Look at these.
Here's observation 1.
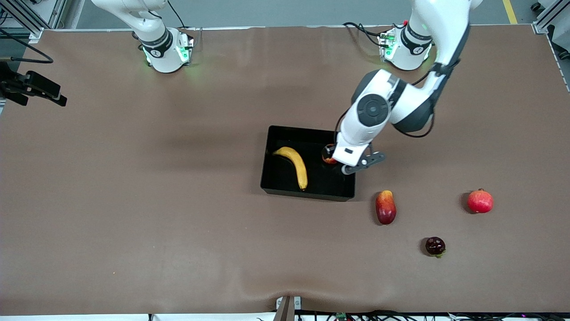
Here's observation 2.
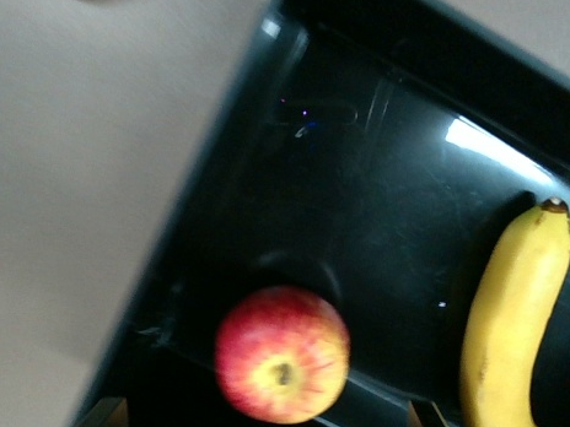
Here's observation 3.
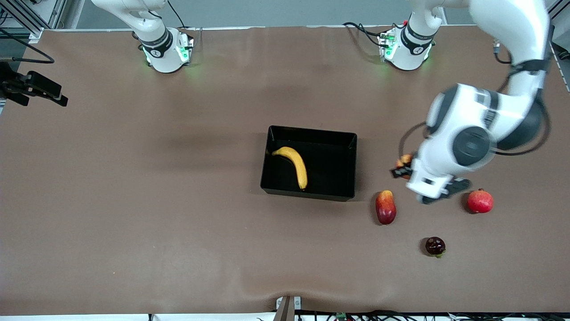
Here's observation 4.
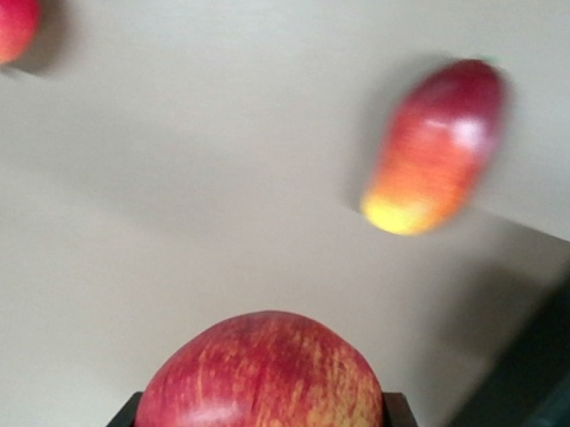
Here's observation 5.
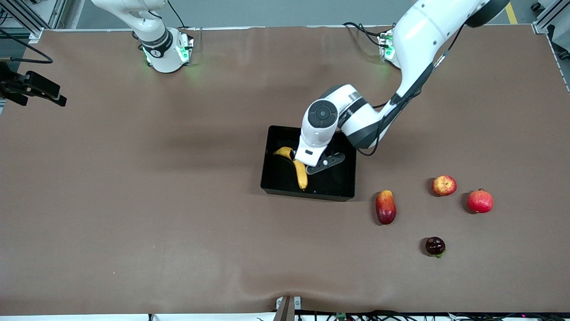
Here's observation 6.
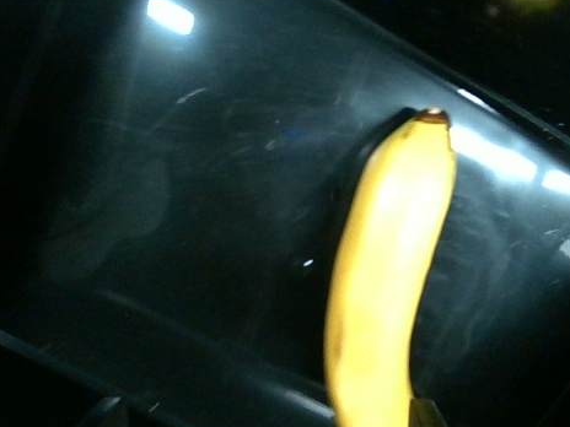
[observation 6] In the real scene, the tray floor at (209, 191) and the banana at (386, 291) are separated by 9.3 cm, point to point.
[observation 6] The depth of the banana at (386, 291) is 18.5 cm.
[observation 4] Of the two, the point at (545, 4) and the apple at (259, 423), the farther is the point at (545, 4).
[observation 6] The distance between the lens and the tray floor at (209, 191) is 22.2 cm.
